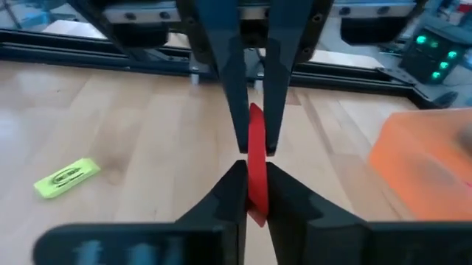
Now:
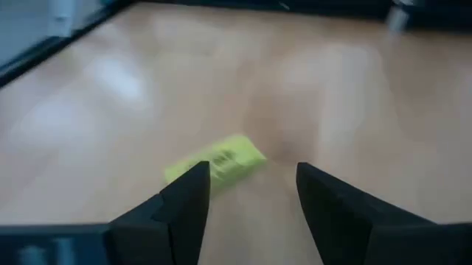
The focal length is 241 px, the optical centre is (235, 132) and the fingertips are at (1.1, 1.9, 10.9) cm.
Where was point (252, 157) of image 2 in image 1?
[92, 169]
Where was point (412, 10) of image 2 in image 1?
[201, 73]
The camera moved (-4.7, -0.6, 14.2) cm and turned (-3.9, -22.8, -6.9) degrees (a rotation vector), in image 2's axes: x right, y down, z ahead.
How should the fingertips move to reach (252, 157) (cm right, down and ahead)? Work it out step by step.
Match in image 1: (92, 169)
Lens distortion: small
Corrected for the turn = (92, 169) rotated by (3.9, 22.8, 6.9) degrees = (200, 139)
Shift in x = 200 - 252 = -52 px
Pixels from centre = 200 - 235 = -35 px
Depth = (focal length × move right - pixels from centre × move ahead) / shift = (241 × (-4.7) - (-35) × 14.2) / (-52) = (-1132.7 - (-497)) / (-52) = -635.7 / (-52) = 12.2 cm
Right of the camera = (x - centre x) × depth / focal length = (252 - 235) × 12.2 / 241 = 0.9 cm
Down from the camera = (y - centre y) × depth / focal length = (157 - 132) × 12.2 / 241 = 1.3 cm
Offset = (right, down, depth) - fingertips = (0.9, 1.3, 12.2) - (1.1, 1.9, 10.9) = (-0.2, -0.6, 1.3) cm
If I closed now, would that point be between the fingertips? maybe
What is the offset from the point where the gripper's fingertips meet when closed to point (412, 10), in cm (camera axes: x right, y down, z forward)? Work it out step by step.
Match in image 1: (201, 73)
Lens distortion: small
Corrected for the turn = (201, 73) rotated by (3.9, 22.8, 6.9) degrees = (308, 55)
Shift in x = 308 - 412 = -104 px
Pixels from centre = 308 - 235 = 73 px
Depth = (focal length × move right - pixels from centre × move ahead) / shift = (241 × (-4.7) - 73 × 14.2) / (-104) = (-1132.7 - 1036.6) / (-104) = -2169.3 / (-104) = 20.9 cm
Right of the camera ≈ 15.7 cm
Down from the camera ≈ -10.7 cm
Offset = (right, down, depth) - fingertips = (15.7, -10.7, 20.9) - (1.1, 1.9, 10.9) = (14.6, -12.6, 10.0) cm
If I closed now, would that point be between the fingertips? no
